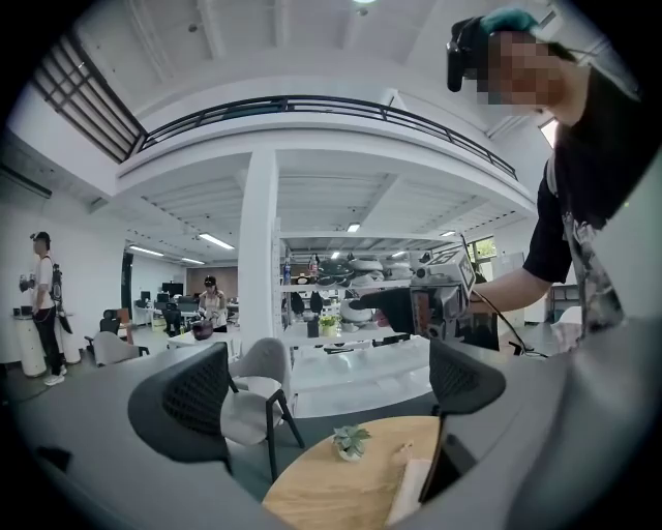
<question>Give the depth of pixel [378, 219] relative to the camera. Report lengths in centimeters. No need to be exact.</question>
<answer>329cm</answer>
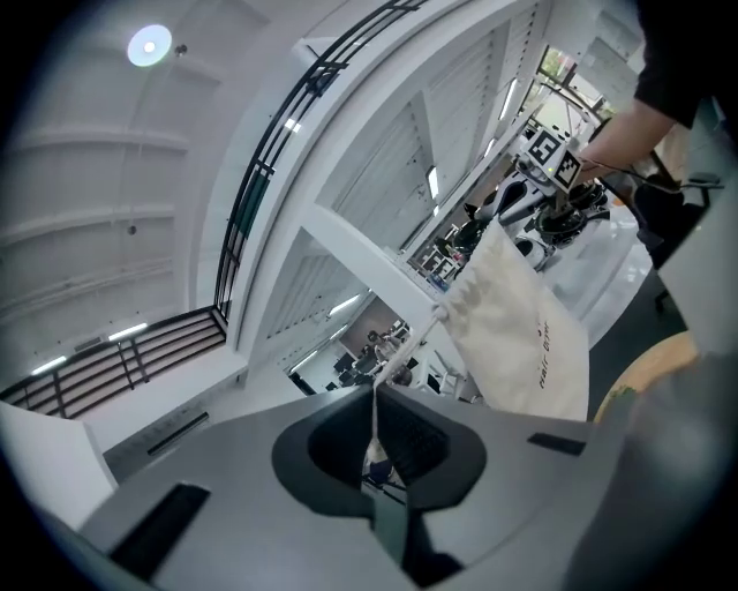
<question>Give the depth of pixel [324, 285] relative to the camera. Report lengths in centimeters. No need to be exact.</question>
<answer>324cm</answer>
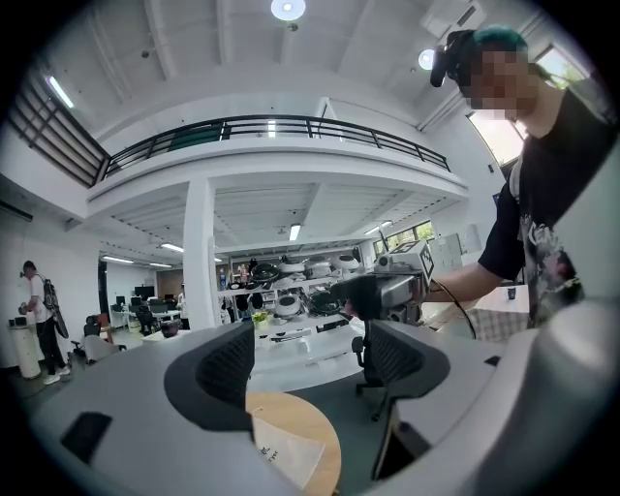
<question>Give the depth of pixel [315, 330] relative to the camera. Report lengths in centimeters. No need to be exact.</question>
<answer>224cm</answer>
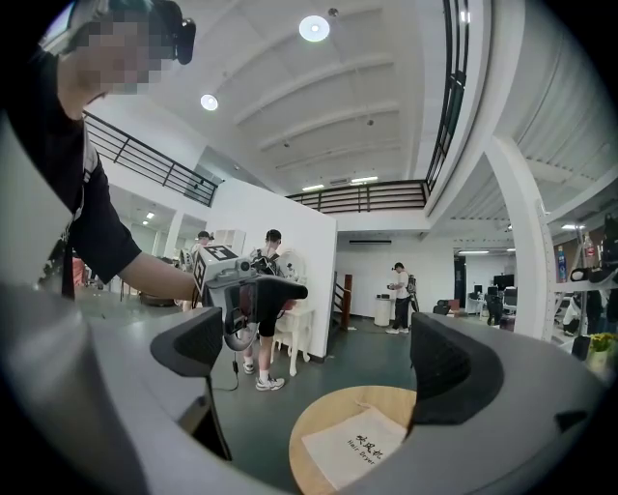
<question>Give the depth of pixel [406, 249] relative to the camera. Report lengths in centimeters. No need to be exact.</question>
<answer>385cm</answer>
